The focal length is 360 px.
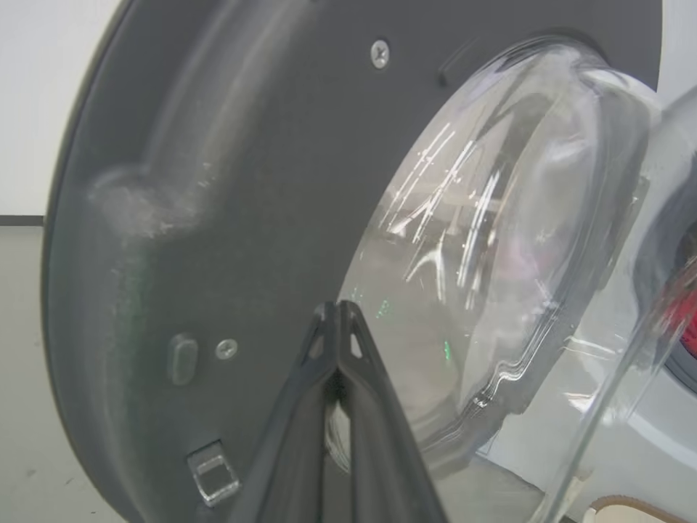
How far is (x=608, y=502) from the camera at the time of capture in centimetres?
47.2

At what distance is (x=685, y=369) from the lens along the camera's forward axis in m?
0.410

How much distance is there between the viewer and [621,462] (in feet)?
1.507

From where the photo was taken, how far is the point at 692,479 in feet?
1.351

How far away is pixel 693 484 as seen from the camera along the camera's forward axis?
0.413 metres
